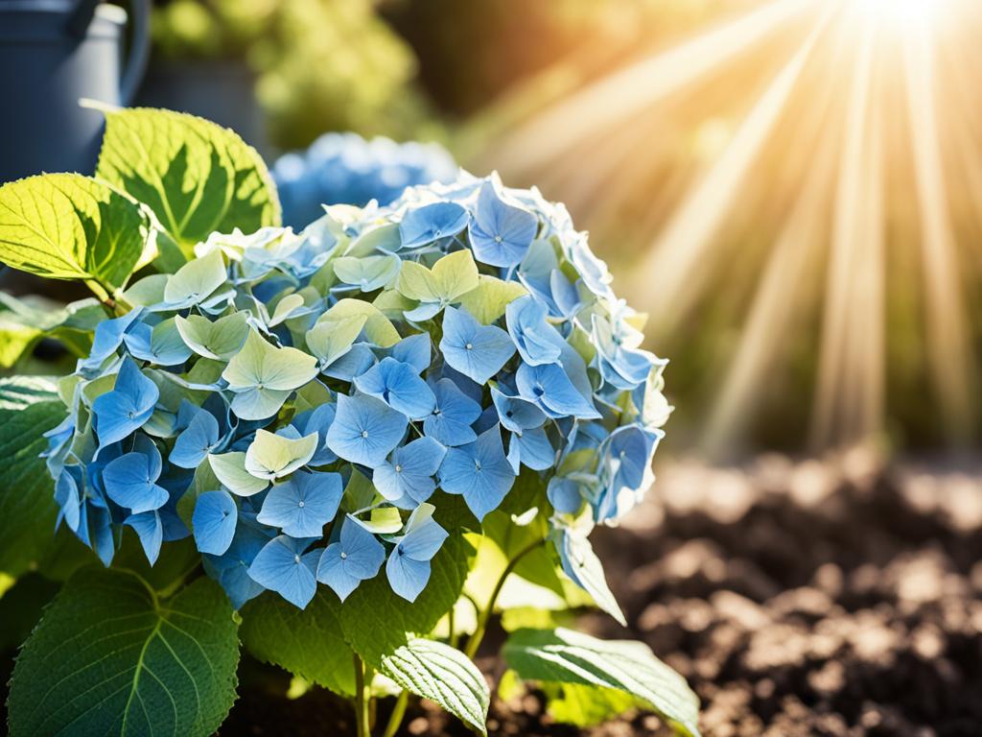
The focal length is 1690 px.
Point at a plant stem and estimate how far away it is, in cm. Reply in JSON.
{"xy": [494, 600], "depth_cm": 52.6}
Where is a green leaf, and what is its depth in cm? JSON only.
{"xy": [189, 173], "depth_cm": 55.0}
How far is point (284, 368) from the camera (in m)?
0.47
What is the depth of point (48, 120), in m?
0.60
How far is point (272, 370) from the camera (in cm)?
46.7
